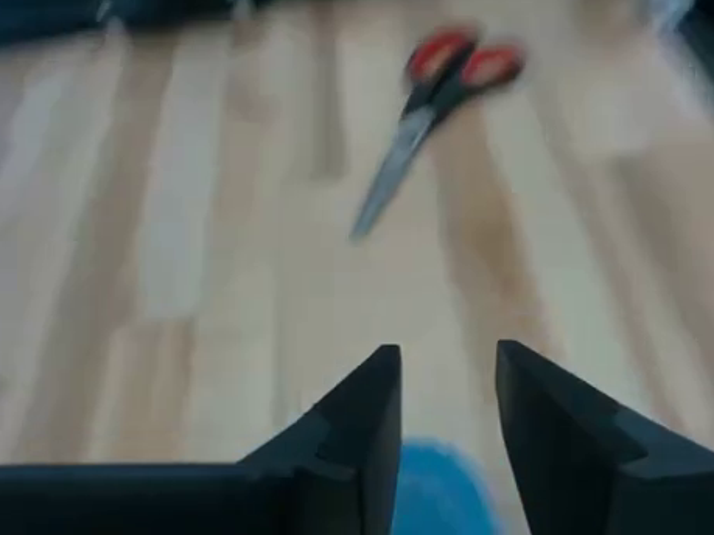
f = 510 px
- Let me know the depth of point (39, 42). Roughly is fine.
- roughly 456 mm
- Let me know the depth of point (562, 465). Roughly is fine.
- roughly 69 mm
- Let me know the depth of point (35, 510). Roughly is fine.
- roughly 38 mm
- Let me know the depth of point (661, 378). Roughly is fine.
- roughly 208 mm
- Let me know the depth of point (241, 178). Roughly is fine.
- roughly 323 mm
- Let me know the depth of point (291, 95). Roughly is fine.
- roughly 362 mm
